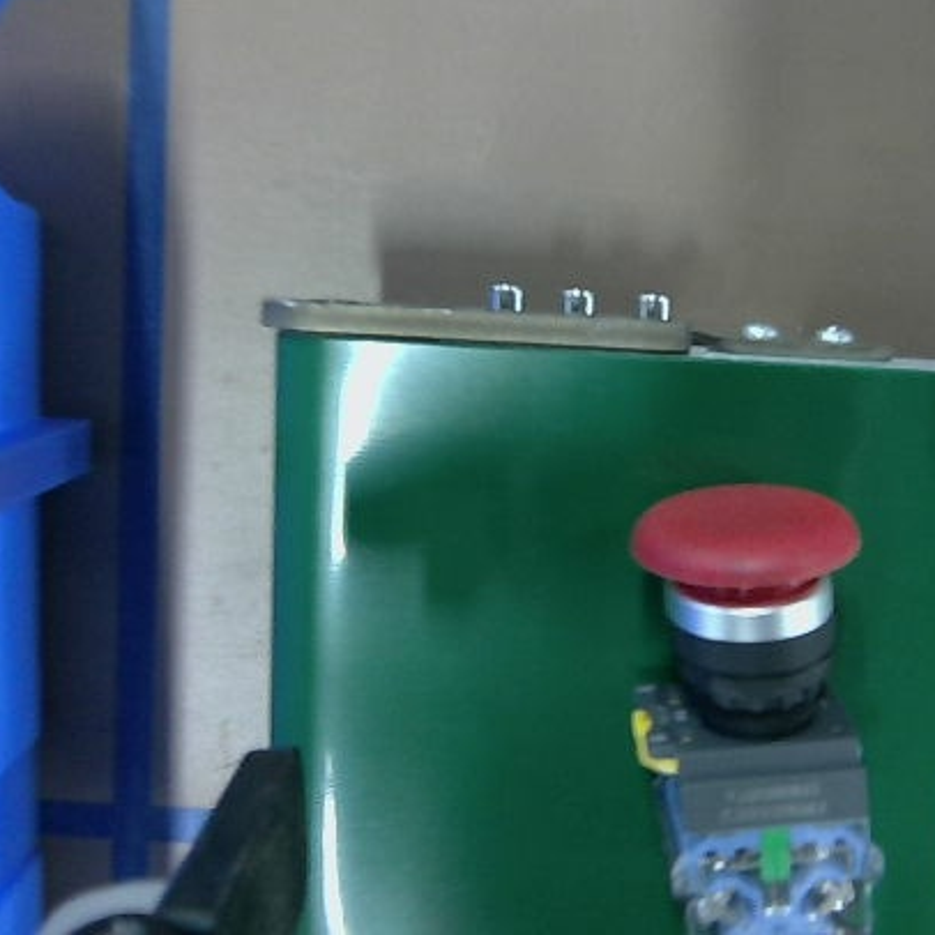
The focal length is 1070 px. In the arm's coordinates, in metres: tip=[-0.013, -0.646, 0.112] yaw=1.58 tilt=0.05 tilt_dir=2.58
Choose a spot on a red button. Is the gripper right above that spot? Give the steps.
Red button: pixel (738, 544)
Spot straight below the gripper: (614, 655)
Error right in the picture ≈ 0.023 m
Error up in the picture ≈ 0.024 m
Picture right, in the arm's axes = (cos(yaw), sin(yaw)) = (cos(1.58), sin(1.58)) = (-0.009, 1.000)
Picture up, in the arm's axes = (-sin(yaw), cos(yaw)) = (-1.000, -0.009)
Move = error right × picture right + error up × picture up = 0.023 × (-0.009, 1.000) + 0.024 × (-1.000, -0.009) = (-0.024, 0.023) m
New position = tip + move = (-0.013, -0.646) + (-0.024, 0.023) = (-0.037, -0.623) m
Length of the move = √((-0.024)² + 0.023²) = 0.033 m
Lined up (within 0.02 m)? 0.033 ≥ 0.02, so no
